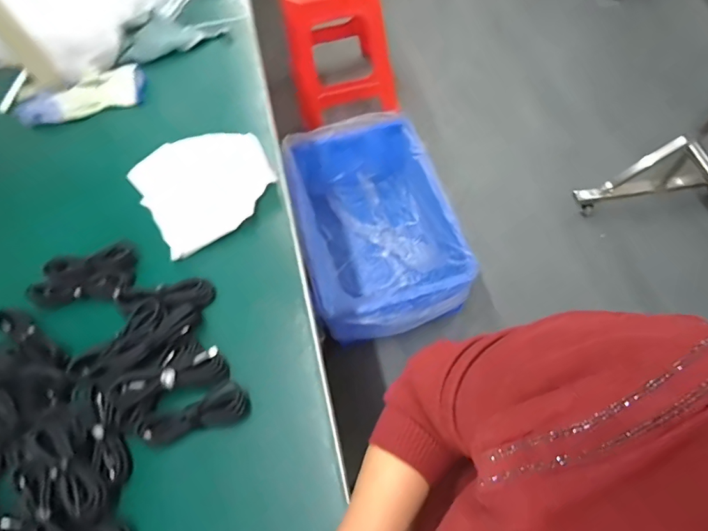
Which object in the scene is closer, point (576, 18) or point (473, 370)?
point (473, 370)

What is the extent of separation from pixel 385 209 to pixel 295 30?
2.153ft

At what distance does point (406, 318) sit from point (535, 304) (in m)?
0.683

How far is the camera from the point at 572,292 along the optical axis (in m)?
1.452

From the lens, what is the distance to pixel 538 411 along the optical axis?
0.202m

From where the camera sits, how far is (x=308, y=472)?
1.857ft

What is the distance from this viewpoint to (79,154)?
2.510ft

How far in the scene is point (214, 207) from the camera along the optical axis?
57.9cm

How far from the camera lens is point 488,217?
1528 mm

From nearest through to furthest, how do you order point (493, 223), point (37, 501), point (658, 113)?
point (37, 501) < point (493, 223) < point (658, 113)

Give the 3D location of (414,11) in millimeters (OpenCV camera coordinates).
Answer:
(357, -1461, 2426)

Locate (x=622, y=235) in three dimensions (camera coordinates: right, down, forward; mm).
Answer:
(904, -102, 1356)

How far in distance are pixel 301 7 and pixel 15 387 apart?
1.318 meters

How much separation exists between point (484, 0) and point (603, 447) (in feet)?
8.516

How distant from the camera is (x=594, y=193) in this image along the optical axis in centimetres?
134.9

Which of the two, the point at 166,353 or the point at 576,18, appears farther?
the point at 576,18

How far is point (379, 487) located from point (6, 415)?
40.0 cm

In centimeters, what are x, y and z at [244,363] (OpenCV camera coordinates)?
(-14.4, 13.1, 58.6)

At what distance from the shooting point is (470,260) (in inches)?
44.04

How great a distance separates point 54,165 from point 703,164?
1.562 metres

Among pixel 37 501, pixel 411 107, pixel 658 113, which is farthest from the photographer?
pixel 658 113

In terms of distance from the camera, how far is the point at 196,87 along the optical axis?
0.823m

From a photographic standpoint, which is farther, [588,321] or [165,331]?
[165,331]
